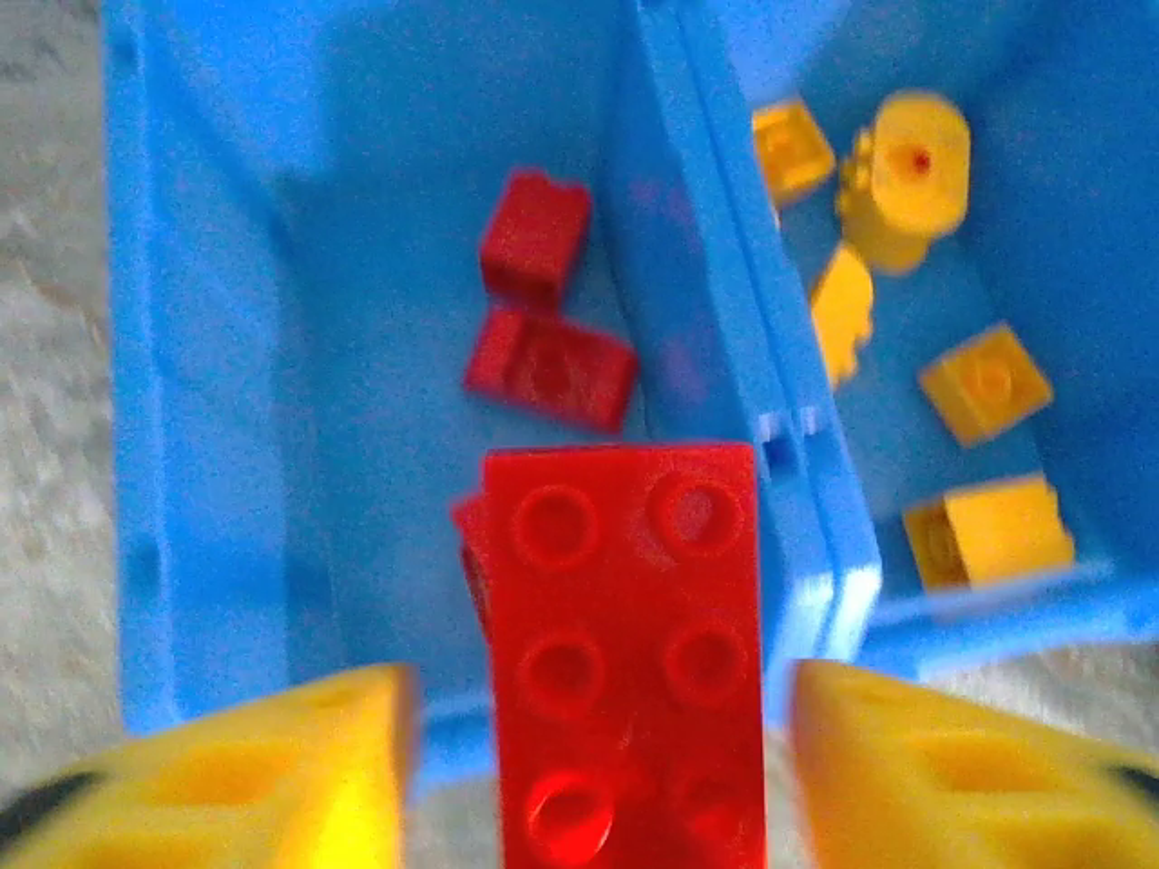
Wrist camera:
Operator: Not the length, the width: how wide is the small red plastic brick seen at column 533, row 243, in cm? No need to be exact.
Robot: roughly 3 cm
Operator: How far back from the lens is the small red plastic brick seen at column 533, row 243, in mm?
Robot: roughly 263 mm
